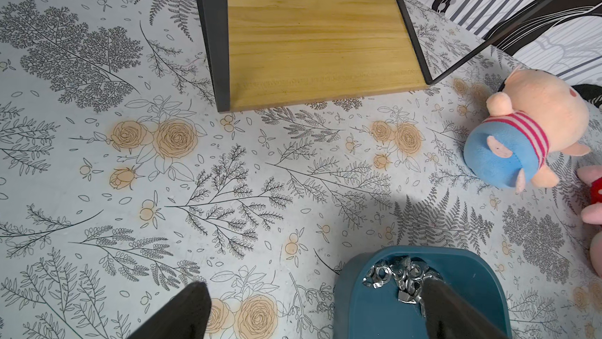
What's the depth of the striped plush toy @ <537, 123> in this frame? A rough figure will do.
=> It's about 30 cm away.
Lateral offset, tool tip to the striped plush toy @ <537, 123>? A rough figure will do.
=> Should be 29 cm to the right.
